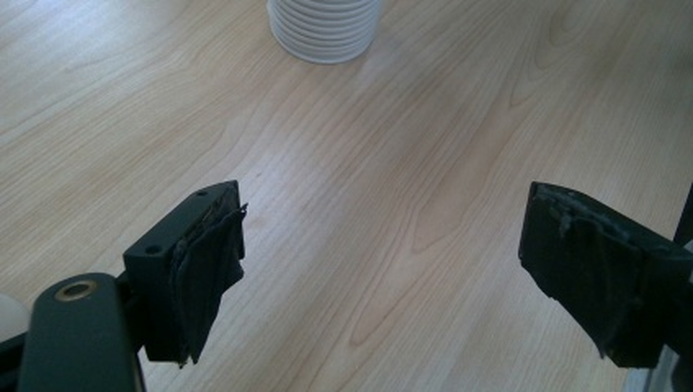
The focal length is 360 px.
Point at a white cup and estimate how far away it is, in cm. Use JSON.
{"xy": [324, 28], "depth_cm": 20.8}
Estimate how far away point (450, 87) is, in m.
0.240
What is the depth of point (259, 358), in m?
0.165
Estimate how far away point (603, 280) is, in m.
0.068
